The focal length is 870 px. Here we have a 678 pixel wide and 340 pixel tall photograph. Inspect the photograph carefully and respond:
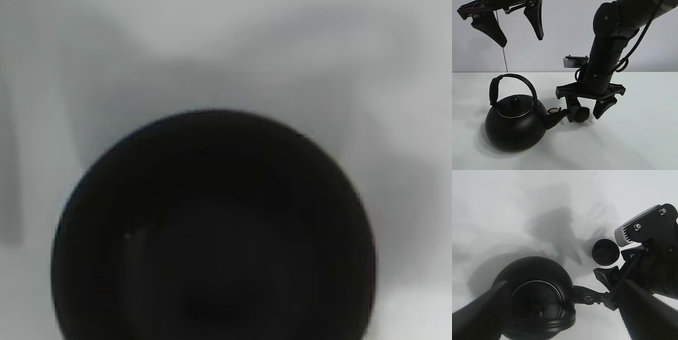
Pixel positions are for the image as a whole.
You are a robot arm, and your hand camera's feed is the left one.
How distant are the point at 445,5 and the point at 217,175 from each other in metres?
0.052

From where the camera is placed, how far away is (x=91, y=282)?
17.2 cm

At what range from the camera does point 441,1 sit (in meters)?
0.165

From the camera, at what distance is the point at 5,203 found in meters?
0.173

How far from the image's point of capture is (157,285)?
6.79 inches

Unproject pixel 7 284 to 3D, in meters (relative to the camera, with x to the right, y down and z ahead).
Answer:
(-0.045, 0.023, 0.175)

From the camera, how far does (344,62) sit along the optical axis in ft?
0.547

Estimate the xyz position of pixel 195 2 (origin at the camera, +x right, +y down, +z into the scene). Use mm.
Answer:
(-6, -31, 168)

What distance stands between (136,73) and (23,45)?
22mm

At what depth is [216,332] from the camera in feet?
0.565

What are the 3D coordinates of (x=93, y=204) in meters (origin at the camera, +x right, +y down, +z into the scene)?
(-0.026, 0.007, 0.169)

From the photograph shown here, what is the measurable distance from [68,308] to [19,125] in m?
0.038

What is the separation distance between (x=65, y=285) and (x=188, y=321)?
0.026m

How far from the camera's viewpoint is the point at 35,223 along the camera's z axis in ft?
0.567

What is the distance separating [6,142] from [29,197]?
0.012m

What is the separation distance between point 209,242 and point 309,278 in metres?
0.021

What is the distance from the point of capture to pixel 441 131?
16.5 cm

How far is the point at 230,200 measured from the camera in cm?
16.8
